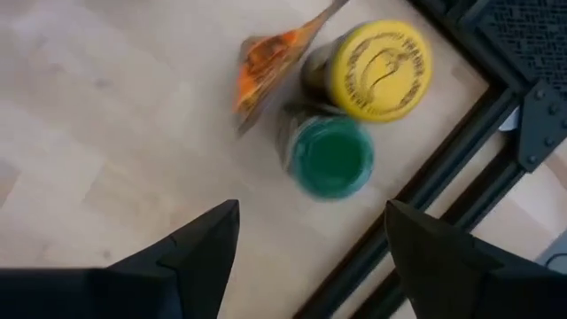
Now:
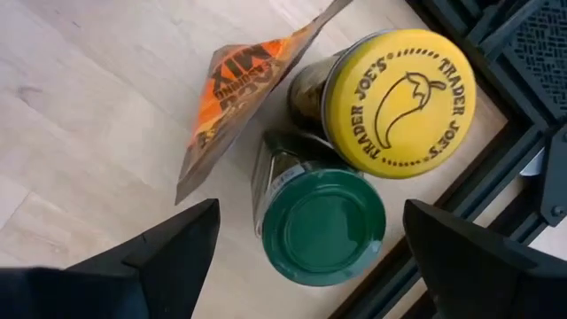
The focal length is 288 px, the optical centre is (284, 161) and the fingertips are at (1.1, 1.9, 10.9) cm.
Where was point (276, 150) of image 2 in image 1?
[294, 113]
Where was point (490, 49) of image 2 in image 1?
[466, 24]
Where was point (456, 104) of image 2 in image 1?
[418, 68]
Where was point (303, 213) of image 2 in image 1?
[317, 146]
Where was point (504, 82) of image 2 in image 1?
[480, 51]
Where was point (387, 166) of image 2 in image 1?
[372, 113]
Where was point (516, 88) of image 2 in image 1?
[490, 55]
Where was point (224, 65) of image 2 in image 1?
[253, 52]
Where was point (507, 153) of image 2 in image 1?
[487, 112]
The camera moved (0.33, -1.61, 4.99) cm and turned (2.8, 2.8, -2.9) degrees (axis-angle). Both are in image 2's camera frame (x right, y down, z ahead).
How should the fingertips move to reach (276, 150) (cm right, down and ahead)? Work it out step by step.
In image 1: (294, 113)
Lens distortion: small
Corrected for the turn = (294, 113) rotated by (-2.8, -2.8, 2.9) degrees = (282, 128)
Disparity in y = 128 - 150 = -22 px
Pixels from centre = 128 - 161 = -33 px
Depth = (focal length · move down - pixels from centre · move ahead) / disparity = (288 · (-1.61) - (-33) · 4.99) / (-22) = (-463.68 - (-164.67)) / (-22) = -299.01 / (-22) = 13.6 cm
Right of the camera = (x - centre x) · depth / focal length = (276 - 284) · 13.6 / 288 = -0.4 cm
Down from the camera = (y - centre y) · depth / focal length = (150 - 161) · 13.6 / 288 = -0.5 cm
Offset = (right, down, depth) - fingertips = (-0.4, -0.5, 13.6) - (1.1, 1.9, 10.9) = (-1.5, -2.4, 2.7) cm
If I closed now, would that point be between the fingertips? no
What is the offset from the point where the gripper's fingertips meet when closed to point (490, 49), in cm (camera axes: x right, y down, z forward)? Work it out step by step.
In image 1: (466, 24)
Lens distortion: small
Corrected for the turn = (466, 24) rotated by (-2.8, -2.8, 2.9) degrees = (449, 53)
Disparity in x = 449 - 490 = -41 px
Pixels from centre = 449 - 284 = 165 px
Depth = (focal length · move right - pixels from centre · move ahead) / disparity = (288 · 0.33 - 165 · 4.99) / (-41) = (95.04 - 823.35) / (-41) = -728.31 / (-41) = 17.8 cm
Right of the camera ≈ 12.9 cm
Down from the camera ≈ -7.0 cm
Offset = (right, down, depth) - fingertips = (12.9, -7.0, 17.8) - (1.1, 1.9, 10.9) = (11.8, -8.9, 6.9) cm
If I closed now, would that point be between the fingertips? no
